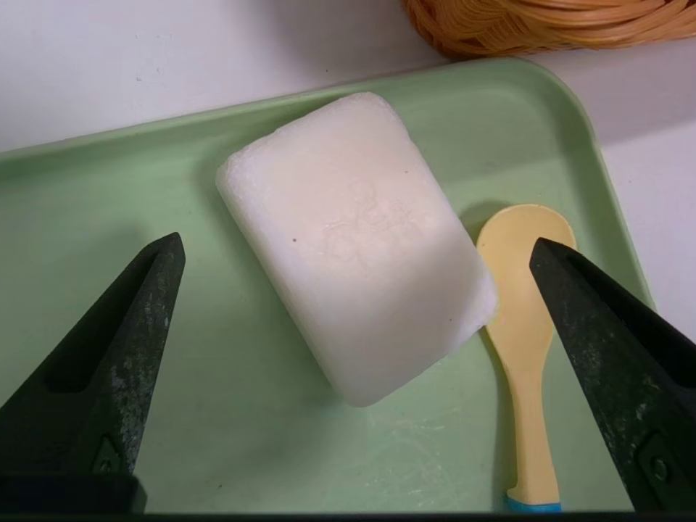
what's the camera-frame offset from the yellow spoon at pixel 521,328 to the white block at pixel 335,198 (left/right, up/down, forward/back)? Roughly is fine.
left 3 inches, up 2 inches, back 1 inch
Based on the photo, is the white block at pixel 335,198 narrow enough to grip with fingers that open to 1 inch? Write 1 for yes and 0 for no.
0
